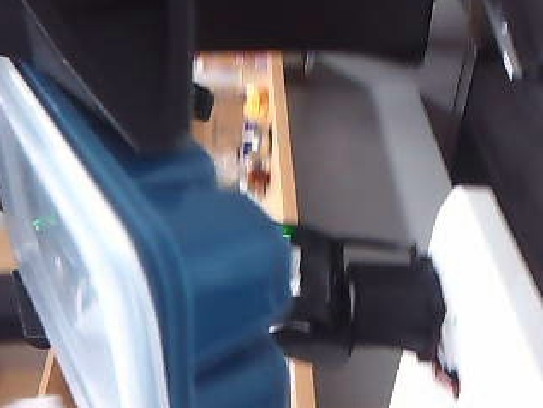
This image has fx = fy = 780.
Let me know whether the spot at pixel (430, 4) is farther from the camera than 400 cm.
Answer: No.
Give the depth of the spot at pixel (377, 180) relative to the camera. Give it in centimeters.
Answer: Approx. 248.6 cm.
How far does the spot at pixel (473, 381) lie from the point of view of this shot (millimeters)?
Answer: Approx. 474 mm.
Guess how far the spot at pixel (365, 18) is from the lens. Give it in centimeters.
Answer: Approx. 211.2 cm.
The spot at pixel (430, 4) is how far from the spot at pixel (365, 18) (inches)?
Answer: Approx. 7.4 in.
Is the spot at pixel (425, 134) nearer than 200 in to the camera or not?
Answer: Yes.
